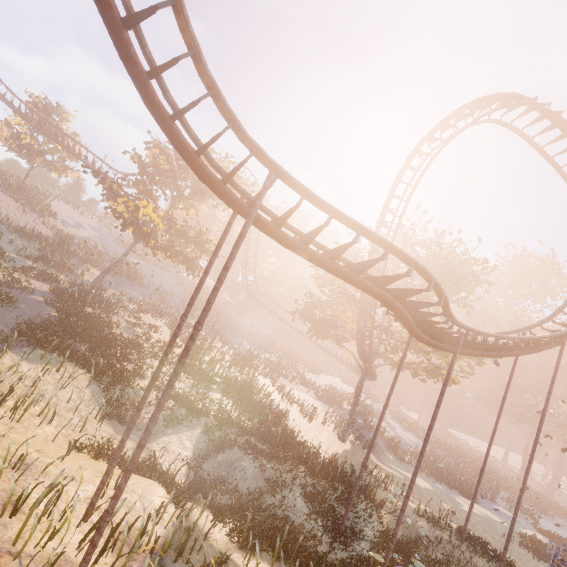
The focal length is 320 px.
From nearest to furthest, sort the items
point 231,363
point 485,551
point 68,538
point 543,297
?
1. point 68,538
2. point 485,551
3. point 231,363
4. point 543,297

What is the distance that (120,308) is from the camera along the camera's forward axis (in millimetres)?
27269

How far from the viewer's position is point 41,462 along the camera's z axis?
824 centimetres

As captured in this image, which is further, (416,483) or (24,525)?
(416,483)

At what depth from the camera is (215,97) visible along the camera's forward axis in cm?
678

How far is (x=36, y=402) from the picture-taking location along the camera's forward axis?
38.2ft

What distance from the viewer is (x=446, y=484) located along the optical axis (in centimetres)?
3009

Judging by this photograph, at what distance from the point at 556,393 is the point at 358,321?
54.2 meters

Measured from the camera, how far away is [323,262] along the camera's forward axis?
29.2 feet

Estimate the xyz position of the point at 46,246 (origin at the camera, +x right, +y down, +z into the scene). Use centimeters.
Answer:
(-2195, -337, 2911)

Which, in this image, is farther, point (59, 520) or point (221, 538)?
point (221, 538)

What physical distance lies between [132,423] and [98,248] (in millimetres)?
39964

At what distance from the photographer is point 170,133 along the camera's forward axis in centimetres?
724

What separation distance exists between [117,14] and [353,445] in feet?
96.6

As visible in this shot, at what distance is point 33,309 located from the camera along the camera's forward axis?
59.1 feet

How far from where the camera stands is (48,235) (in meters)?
31.5

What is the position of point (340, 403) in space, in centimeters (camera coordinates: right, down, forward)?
(661, 1413, 3720)

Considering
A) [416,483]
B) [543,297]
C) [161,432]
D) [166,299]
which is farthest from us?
[543,297]

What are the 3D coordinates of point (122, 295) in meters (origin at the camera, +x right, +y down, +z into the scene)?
(-14.74, 1.15, 28.78)

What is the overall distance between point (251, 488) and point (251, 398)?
9.23 meters

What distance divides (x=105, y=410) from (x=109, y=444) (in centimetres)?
174

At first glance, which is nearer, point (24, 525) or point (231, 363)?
point (24, 525)

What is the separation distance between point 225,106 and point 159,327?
25194mm
